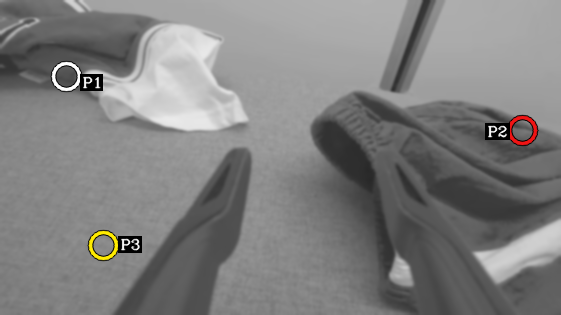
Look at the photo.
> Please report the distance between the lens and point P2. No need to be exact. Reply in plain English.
The depth is 23 cm.
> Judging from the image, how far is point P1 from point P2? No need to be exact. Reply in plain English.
Approximately 38 cm.
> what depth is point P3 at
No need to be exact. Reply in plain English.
I'd estimate 19 cm.
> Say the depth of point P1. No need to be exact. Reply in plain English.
Point P1 sits about 30 cm away.
